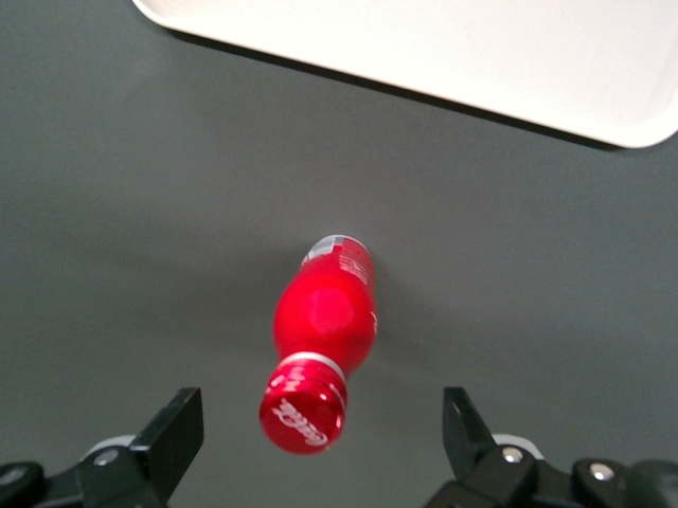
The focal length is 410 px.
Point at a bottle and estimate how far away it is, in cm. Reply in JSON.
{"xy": [325, 318], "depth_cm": 18.2}
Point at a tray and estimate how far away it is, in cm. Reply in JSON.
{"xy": [583, 68], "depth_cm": 27.3}
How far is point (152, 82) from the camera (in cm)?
28.4
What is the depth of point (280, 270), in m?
0.312
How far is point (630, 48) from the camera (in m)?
0.269
